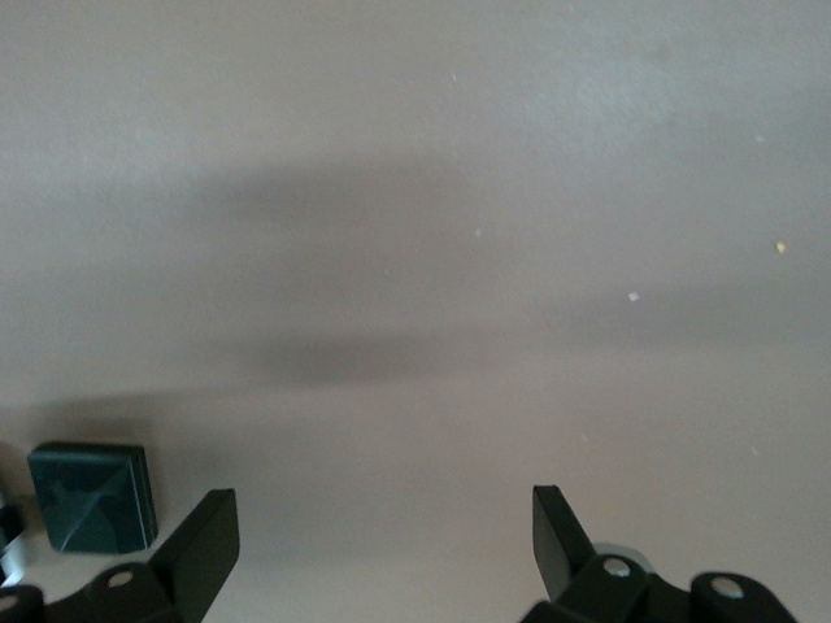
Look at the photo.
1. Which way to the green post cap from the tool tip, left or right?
left
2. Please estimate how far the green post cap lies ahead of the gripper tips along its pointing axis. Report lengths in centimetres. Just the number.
17.2
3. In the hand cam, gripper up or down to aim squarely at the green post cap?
down
